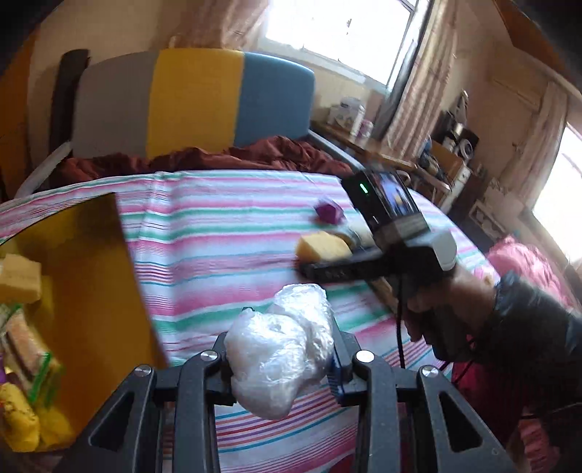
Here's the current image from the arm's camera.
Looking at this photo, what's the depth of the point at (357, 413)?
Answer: Looks like 0.165 meters.
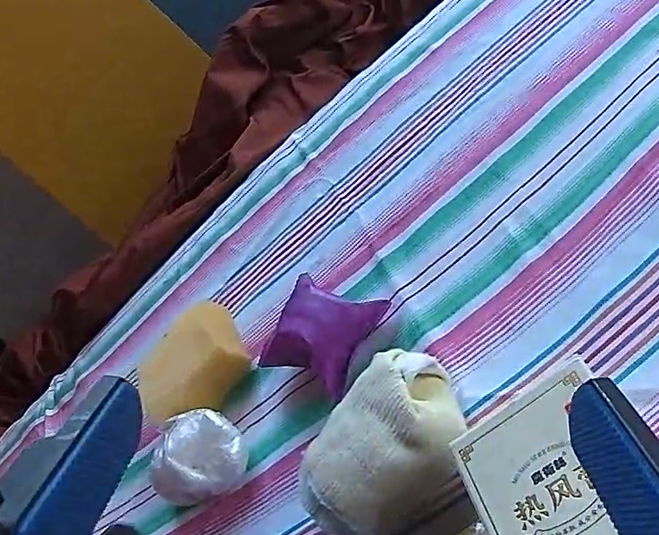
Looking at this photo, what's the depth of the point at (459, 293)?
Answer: Looks like 0.253 meters.
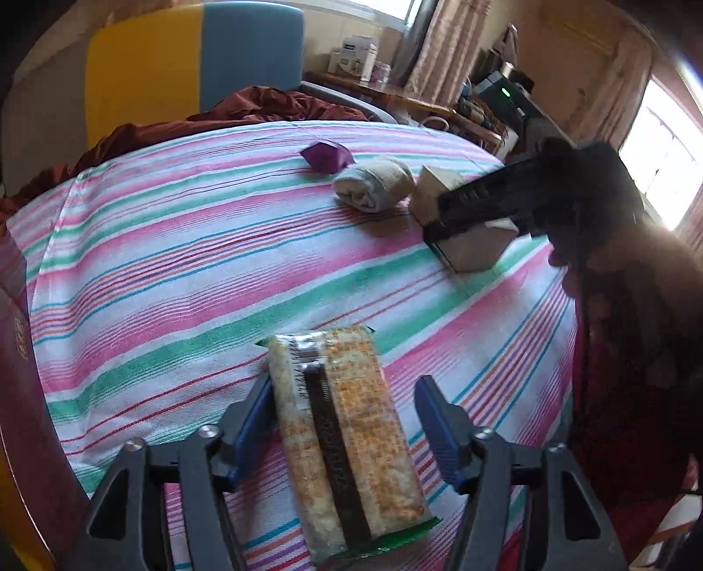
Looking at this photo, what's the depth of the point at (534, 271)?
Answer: Looks like 0.251 meters.
